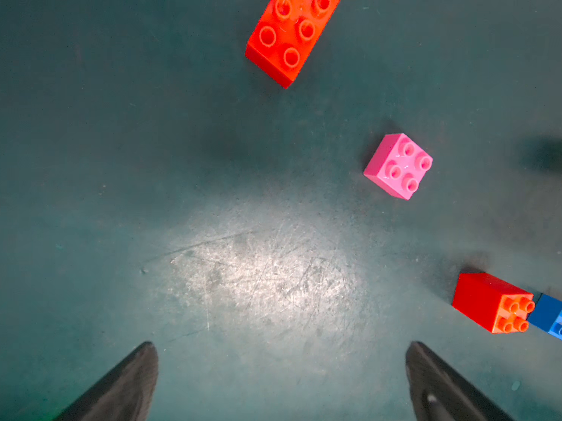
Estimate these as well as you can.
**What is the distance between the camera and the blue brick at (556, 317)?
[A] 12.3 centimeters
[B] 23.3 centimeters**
[B] 23.3 centimeters

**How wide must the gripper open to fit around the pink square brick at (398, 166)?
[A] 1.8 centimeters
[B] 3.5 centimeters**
[B] 3.5 centimeters

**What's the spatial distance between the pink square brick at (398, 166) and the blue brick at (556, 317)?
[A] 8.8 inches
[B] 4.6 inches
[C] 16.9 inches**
[A] 8.8 inches

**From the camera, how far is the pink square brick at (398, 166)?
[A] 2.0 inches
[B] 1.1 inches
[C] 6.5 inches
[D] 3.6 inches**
[C] 6.5 inches

